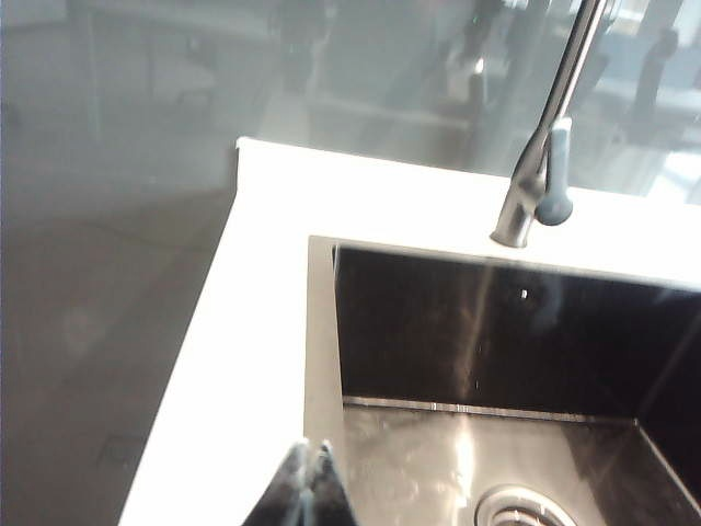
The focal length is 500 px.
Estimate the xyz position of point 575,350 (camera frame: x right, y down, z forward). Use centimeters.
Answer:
(25.4, 10.1, 58.9)

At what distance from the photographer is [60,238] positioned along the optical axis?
615 mm

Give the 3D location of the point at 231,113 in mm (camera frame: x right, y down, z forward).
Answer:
(-148, -174, 575)

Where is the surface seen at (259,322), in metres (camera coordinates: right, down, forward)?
(-0.075, 0.043, 0.368)

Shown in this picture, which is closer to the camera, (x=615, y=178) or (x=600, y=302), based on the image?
(x=600, y=302)

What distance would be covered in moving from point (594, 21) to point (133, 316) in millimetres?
645

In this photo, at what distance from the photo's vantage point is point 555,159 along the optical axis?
1.620 feet

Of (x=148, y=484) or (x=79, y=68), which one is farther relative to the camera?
(x=79, y=68)

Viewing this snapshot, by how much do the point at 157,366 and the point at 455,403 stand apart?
0.425 meters

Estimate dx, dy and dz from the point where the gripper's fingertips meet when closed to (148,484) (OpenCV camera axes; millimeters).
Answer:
(-91, 66, 142)

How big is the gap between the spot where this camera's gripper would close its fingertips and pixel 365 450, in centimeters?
46.9

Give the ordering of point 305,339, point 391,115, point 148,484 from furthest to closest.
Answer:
point 391,115
point 305,339
point 148,484

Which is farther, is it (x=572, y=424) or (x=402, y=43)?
(x=572, y=424)

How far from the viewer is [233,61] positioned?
21.69 inches

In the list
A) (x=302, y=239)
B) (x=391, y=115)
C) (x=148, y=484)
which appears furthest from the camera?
(x=391, y=115)

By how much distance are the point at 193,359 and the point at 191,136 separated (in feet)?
1.137

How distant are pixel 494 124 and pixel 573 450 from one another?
1.319ft

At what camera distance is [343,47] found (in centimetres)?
55.8

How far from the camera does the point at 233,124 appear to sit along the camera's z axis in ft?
1.903

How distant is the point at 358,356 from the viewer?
1.861ft

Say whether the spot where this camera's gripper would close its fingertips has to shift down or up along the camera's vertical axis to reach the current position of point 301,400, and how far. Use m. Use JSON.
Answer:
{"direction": "down", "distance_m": 0.045}

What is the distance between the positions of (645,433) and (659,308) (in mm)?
171

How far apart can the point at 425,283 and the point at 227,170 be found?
0.277 m

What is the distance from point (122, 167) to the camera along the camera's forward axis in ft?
1.922

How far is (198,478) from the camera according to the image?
24.5 cm

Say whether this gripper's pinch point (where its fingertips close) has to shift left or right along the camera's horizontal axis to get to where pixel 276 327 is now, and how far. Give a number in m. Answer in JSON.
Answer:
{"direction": "left", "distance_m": 0.052}

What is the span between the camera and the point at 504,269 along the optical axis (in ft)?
1.748
